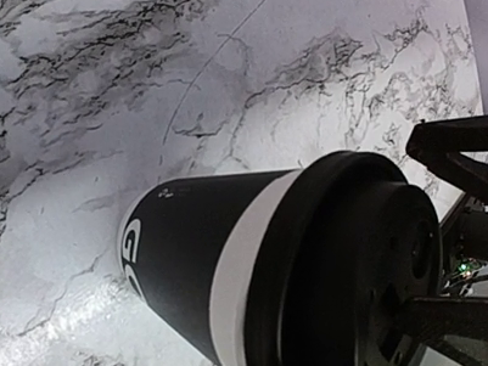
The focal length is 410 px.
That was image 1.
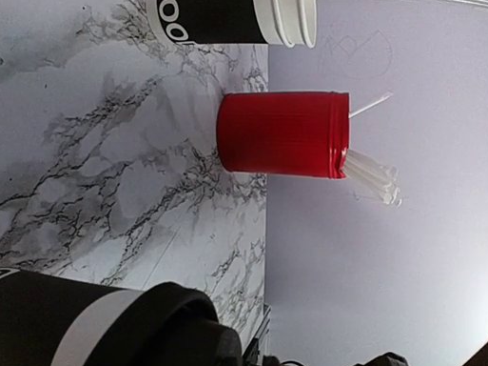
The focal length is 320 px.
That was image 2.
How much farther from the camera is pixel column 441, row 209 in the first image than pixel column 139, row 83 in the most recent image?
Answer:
0.192 m
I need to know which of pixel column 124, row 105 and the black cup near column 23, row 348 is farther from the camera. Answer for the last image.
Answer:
pixel column 124, row 105
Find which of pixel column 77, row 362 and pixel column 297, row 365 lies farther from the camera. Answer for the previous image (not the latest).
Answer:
pixel column 77, row 362
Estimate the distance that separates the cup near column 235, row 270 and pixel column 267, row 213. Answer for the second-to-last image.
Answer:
about 0.016 m
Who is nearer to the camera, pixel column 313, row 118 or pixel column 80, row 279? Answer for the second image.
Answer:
pixel column 80, row 279
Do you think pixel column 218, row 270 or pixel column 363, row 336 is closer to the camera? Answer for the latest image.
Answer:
pixel column 218, row 270
